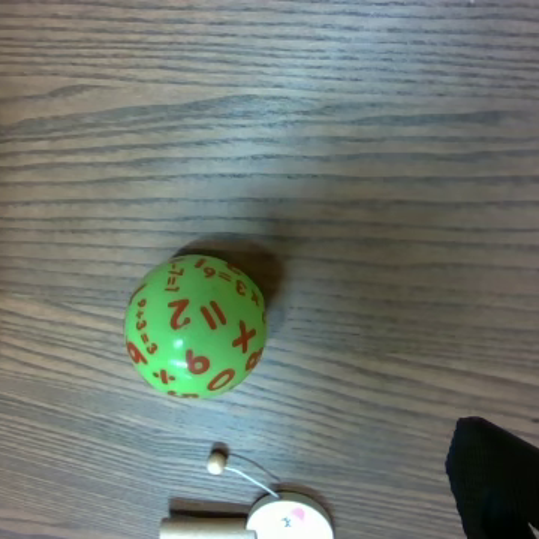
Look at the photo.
To line the gripper up with the green numbered ball, it needs to move 6 mm to the left.
Measured from the camera, the green numbered ball is 198 mm away.
